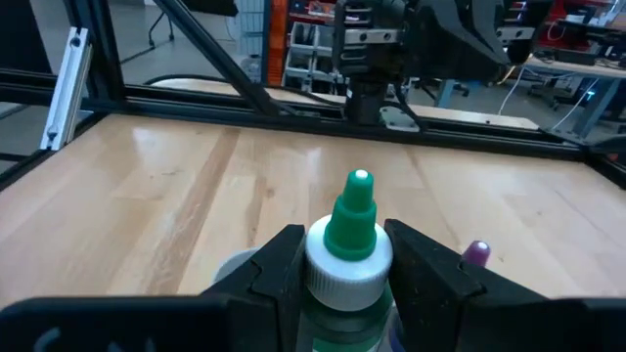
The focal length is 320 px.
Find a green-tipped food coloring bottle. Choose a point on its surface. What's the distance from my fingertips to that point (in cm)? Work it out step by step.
Where the fingertips would meet: pixel (345, 231), depth ≈ 10.9 cm
Green-tipped food coloring bottle: pixel (355, 220), depth ≈ 8.5 cm
Ahead = object depth - fingertip depth = 8.5 - 10.9 = -2.4 cm
Right of the fingertips ≈ 0.0 cm
Down from the fingertips ≈ -0.7 cm
Total distance = sqrt(ahead^2 + right^2 + down^2) = sqrt((-2.4)^2 + 0.0^2 + (-0.7)^2) = 2.5 cm
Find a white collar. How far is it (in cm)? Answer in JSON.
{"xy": [342, 266], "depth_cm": 8.7}
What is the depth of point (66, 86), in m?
0.362
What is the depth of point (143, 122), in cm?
42.7
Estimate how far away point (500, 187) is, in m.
0.401
